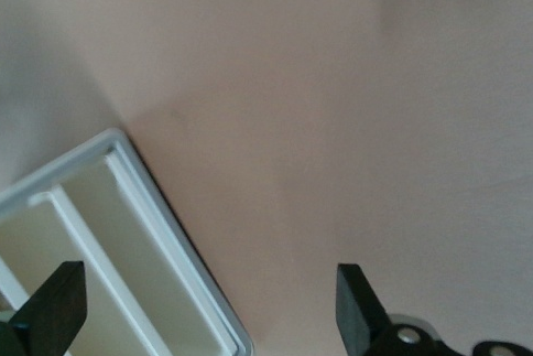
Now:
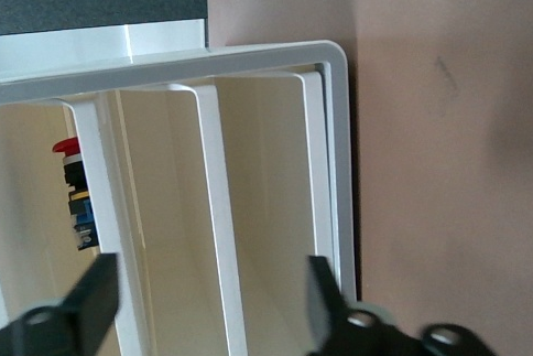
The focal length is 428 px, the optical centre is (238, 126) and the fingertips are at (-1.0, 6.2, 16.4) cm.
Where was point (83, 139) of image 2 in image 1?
out of view
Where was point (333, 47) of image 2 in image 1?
[115, 130]
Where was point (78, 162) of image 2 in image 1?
out of view
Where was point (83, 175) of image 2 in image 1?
out of view
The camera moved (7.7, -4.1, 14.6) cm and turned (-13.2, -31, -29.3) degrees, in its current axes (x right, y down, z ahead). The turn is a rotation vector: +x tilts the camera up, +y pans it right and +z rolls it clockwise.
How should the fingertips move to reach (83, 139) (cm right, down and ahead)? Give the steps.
Same point in image 1: out of view, so can't triangulate
Depth by eye ≈ 23.1 cm
Right of the camera = (x − centre x) × depth ÷ focal length = (83 − 238) × 23.1 ÷ 428 = -8.4 cm
Down from the camera = (y − centre y) × depth ÷ focal length = (139 − 126) × 23.1 ÷ 428 = 0.7 cm
From the fingertips = (right, down, depth) − fingertips = (-8.4, 0.7, 23.1) − (-1.0, 6.2, 16.4) = (-7.4, -5.5, 6.7) cm
If I closed now, would that point be between the fingertips? no
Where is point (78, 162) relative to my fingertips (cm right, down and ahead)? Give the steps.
Same point in image 1: out of view, so can't triangulate
Depth by eye ≈ 28.1 cm
Right of the camera = (x − centre x) × depth ÷ focal length = (78 − 238) × 28.1 ÷ 428 = -10.5 cm
Down from the camera = (y − centre y) × depth ÷ focal length = (162 − 126) × 28.1 ÷ 428 = 2.4 cm
From the fingertips = (right, down, depth) − fingertips = (-10.5, 2.4, 28.1) − (-1.0, 6.2, 16.4) = (-9.5, -3.8, 11.7) cm
If I closed now, would that point be between the fingertips? no
